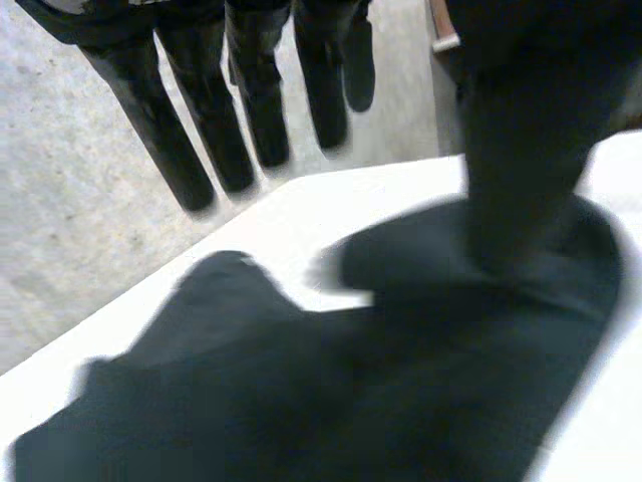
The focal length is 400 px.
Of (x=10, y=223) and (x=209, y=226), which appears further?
(x=209, y=226)

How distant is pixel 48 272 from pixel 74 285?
4.6 cm

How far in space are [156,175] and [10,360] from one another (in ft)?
1.327

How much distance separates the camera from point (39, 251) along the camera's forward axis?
0.653 metres

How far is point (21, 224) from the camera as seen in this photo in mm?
634

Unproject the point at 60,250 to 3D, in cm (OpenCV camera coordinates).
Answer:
(-45.1, 1.1, 67.5)

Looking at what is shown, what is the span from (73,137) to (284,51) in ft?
1.896

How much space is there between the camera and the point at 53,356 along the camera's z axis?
2.035 feet

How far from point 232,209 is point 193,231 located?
0.376ft

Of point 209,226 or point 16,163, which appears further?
point 209,226

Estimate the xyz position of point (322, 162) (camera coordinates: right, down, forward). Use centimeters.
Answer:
(0.2, -24.4, 117.3)

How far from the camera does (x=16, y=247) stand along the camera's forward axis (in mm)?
629

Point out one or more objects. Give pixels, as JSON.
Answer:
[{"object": "shorts", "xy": [302, 403]}]

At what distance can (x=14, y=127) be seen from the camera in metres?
0.624

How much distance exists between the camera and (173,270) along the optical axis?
2.548ft

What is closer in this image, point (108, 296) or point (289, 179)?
point (108, 296)

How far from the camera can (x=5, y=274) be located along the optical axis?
620mm

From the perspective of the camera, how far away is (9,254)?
0.623 m
